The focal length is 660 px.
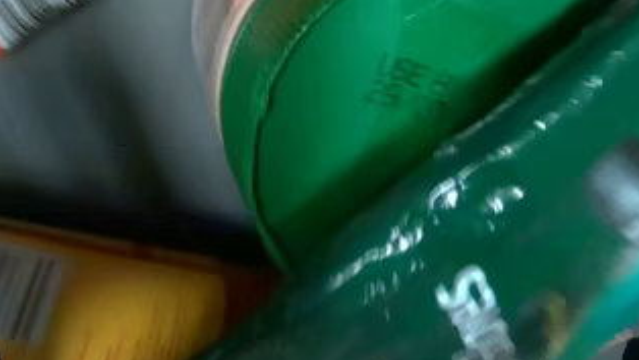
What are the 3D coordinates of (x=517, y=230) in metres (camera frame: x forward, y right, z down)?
(0.091, 0.027, 0.007)

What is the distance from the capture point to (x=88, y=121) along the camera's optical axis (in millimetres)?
173

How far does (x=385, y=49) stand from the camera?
0.289 ft

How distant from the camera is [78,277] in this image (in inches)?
5.97

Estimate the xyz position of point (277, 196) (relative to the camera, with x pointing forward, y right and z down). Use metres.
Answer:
(0.094, -0.006, 0.002)

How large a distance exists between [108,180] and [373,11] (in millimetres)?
119

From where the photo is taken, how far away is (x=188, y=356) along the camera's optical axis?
0.497ft

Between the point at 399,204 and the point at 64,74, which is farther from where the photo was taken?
the point at 64,74

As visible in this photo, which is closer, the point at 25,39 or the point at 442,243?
the point at 442,243

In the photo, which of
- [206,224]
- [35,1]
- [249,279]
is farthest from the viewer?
[206,224]

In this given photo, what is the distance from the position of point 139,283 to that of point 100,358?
0.73 inches

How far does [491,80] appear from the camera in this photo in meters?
0.095

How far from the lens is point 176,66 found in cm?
17.2

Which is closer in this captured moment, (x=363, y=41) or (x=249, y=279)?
(x=363, y=41)

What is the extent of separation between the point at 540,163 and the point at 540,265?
0.015m

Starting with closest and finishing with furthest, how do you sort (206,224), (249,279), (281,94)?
(281,94) < (249,279) < (206,224)

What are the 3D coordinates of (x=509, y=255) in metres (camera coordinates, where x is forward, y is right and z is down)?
(0.092, 0.026, 0.010)

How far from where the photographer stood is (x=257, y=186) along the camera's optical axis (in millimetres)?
92

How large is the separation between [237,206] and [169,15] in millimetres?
60

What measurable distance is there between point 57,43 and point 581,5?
123 mm

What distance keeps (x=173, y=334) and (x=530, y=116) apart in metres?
0.097

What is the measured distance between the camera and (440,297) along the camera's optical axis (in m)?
0.092

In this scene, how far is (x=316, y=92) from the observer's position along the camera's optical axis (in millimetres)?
88
